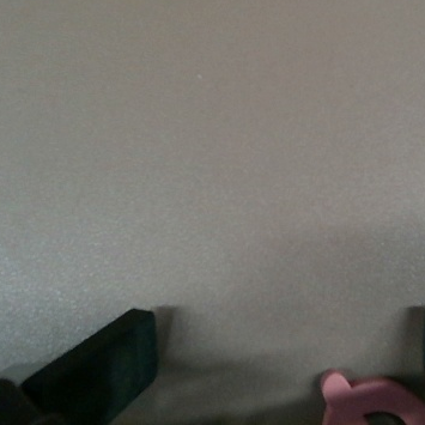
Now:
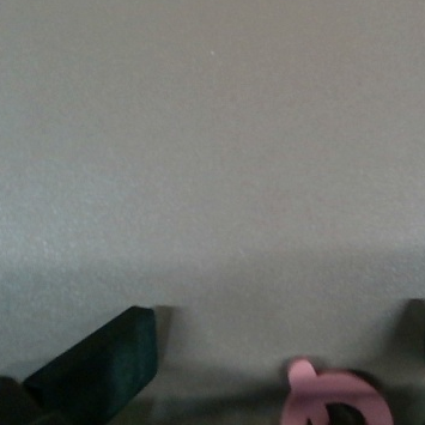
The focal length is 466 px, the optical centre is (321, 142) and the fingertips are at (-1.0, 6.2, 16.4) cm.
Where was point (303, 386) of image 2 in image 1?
[339, 399]
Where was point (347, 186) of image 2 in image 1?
[354, 190]
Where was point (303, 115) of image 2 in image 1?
[299, 126]
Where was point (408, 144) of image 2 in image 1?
[409, 139]
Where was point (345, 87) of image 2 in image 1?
[337, 92]
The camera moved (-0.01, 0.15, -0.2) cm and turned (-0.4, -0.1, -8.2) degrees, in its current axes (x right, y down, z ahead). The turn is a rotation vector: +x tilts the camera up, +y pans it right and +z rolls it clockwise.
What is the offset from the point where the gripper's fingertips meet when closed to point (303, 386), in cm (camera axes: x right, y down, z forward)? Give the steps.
Match in image 1: (339, 399)
Lens distortion: small
With the camera's turn undone = (339, 399) rotated by (0.4, 0.1, 8.2) degrees = (303, 395)
Disparity in y = 395 - 386 = 9 px, too small to triangulate
Depth by eye ≈ 13.1 cm
Right of the camera = (x - centre x) · depth / focal length = (303 - 321) · 13.1 / 466 = -0.5 cm
Down from the camera = (y - centre y) · depth / focal length = (386 - 142) · 13.1 / 466 = 6.9 cm
From the fingertips = (right, down, depth) - fingertips = (-0.5, 6.9, 13.1) - (-1.0, 6.2, 16.4) = (0.5, 0.7, -3.3) cm
If I closed now, would that point be between the fingertips? maybe
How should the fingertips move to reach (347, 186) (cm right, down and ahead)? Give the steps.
Match in image 1: (354, 190)
Lens distortion: small
With the camera's turn undone = (354, 190) rotated by (0.4, 0.1, 8.2) degrees = (348, 191)
Disparity in y = 191 - 186 = 5 px, too small to triangulate
Depth by eye ≈ 15.4 cm
Right of the camera = (x - centre x) · depth / focal length = (347 - 321) · 15.4 / 466 = 0.9 cm
Down from the camera = (y - centre y) · depth / focal length = (186 - 142) · 15.4 / 466 = 1.5 cm
From the fingertips = (right, down, depth) - fingertips = (0.9, 1.5, 15.4) - (-1.0, 6.2, 16.4) = (1.9, -4.7, -1.0) cm
If I closed now, would that point be between the fingertips? no
